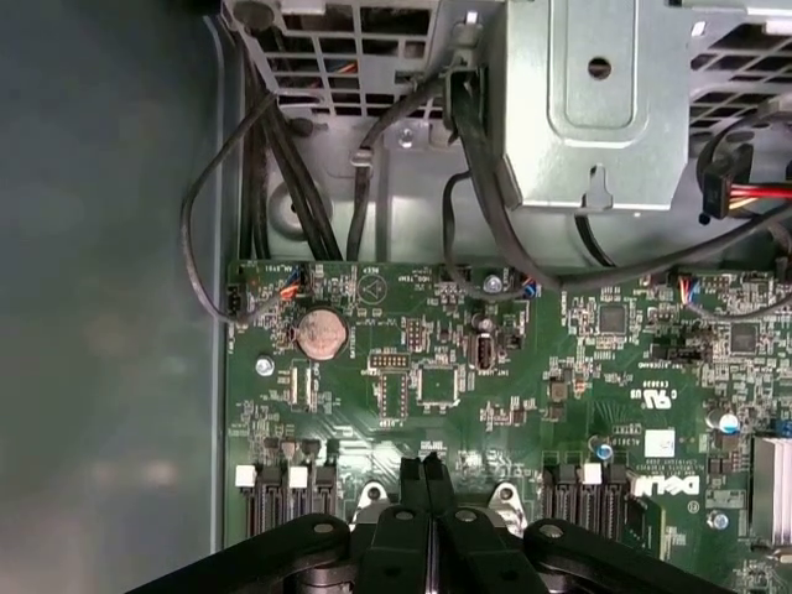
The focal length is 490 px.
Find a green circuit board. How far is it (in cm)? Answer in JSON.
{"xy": [507, 389], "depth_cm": 20.7}
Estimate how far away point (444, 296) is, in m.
0.206
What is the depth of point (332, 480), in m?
0.187
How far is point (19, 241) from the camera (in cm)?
8.7
